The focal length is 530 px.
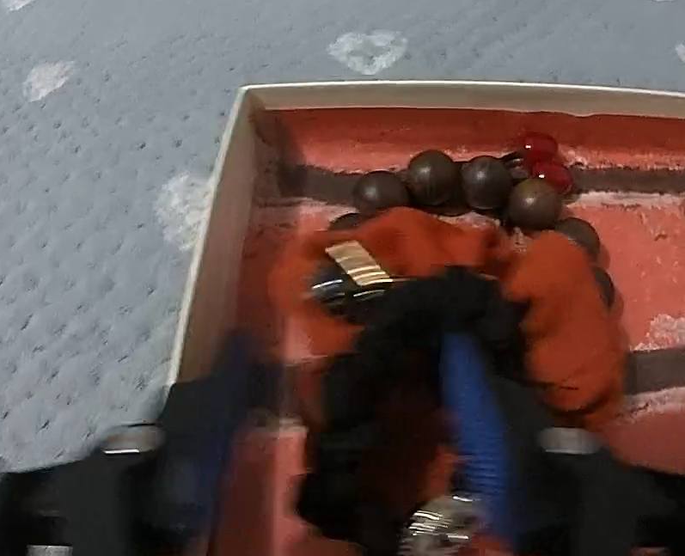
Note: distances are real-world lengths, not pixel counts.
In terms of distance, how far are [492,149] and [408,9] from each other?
0.13m

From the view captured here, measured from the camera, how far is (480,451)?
85mm

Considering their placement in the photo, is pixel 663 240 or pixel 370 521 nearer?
pixel 370 521

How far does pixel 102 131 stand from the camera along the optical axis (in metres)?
0.23

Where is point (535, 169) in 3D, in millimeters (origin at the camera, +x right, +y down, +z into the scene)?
(72, -39, 187)

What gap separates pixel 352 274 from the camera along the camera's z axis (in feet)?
0.40

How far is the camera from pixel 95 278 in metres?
0.19

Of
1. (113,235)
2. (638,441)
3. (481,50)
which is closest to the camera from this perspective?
(638,441)

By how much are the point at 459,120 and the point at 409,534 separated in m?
0.15

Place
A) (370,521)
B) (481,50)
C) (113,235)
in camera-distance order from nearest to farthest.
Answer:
(370,521)
(113,235)
(481,50)

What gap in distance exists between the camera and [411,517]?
109 mm

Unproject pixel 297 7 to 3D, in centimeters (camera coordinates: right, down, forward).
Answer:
(-2.7, -15.9, 28.6)

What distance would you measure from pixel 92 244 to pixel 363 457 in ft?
0.48

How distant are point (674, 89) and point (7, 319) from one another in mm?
335

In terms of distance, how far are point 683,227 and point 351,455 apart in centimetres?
16.6

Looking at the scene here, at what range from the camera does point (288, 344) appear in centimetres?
16.9

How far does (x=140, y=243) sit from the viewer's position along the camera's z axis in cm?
19.7

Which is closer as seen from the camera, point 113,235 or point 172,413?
point 172,413

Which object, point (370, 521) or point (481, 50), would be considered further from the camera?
point (481, 50)

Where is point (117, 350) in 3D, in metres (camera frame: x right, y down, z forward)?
(-0.078, 0.027, 0.173)

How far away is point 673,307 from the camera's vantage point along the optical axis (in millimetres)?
166

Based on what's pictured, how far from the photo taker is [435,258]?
135 millimetres

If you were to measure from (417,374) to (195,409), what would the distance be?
0.155 ft
